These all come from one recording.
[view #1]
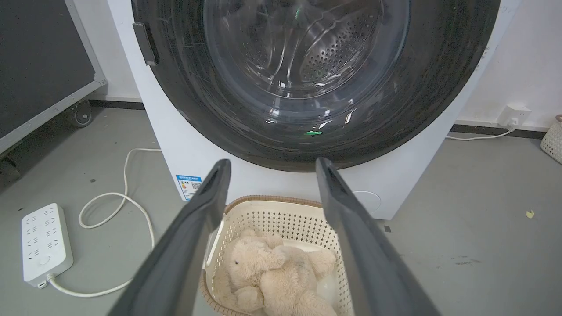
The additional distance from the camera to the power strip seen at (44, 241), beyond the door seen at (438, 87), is 225 mm.
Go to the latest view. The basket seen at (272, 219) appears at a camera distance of 521 mm.
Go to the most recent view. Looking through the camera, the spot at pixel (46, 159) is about 816 mm away.
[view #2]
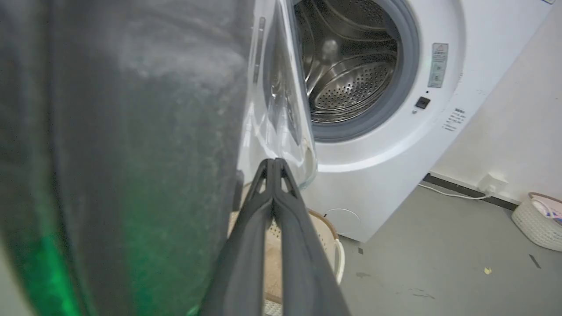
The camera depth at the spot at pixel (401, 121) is 459 mm.
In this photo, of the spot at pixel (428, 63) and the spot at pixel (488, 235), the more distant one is the spot at pixel (488, 235).
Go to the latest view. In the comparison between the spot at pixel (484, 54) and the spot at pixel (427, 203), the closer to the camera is the spot at pixel (484, 54).
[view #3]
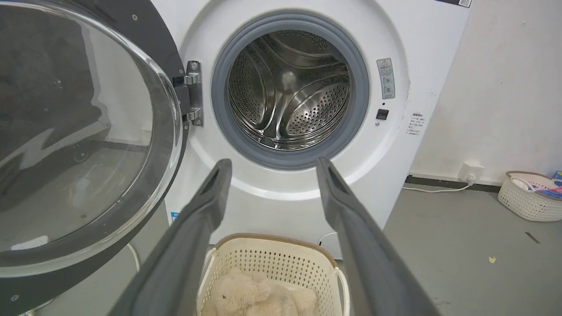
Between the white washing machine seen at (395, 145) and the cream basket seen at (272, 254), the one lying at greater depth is the cream basket.
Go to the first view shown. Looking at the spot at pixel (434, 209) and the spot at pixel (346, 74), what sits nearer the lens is the spot at pixel (346, 74).
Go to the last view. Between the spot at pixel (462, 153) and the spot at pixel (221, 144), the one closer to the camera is the spot at pixel (221, 144).
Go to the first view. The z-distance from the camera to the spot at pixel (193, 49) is 340 mm.
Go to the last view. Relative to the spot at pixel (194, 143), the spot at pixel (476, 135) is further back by 471 mm.
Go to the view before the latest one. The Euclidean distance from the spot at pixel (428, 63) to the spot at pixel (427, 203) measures 789 mm.
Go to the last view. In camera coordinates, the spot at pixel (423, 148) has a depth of 1020 mm.
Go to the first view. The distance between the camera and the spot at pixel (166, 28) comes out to 315 mm.
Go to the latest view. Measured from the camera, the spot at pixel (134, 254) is 621 mm away.
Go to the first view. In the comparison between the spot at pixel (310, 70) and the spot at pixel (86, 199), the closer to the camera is the spot at pixel (310, 70).
